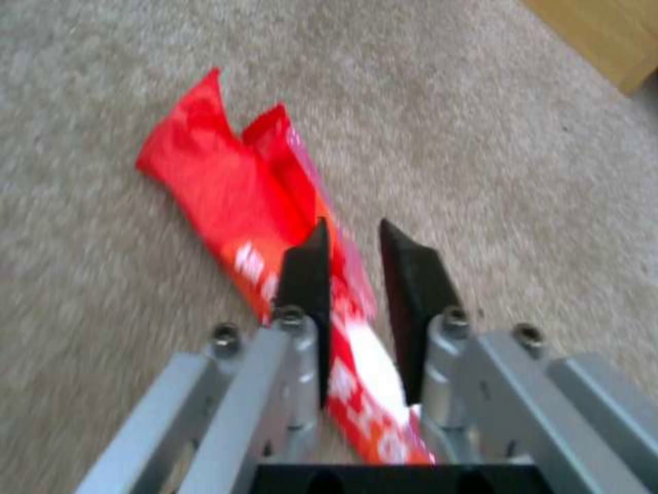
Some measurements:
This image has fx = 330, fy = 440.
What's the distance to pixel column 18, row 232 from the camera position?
15.3cm
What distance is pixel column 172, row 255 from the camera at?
17.1cm
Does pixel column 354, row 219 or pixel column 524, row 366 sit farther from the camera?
Pixel column 354, row 219
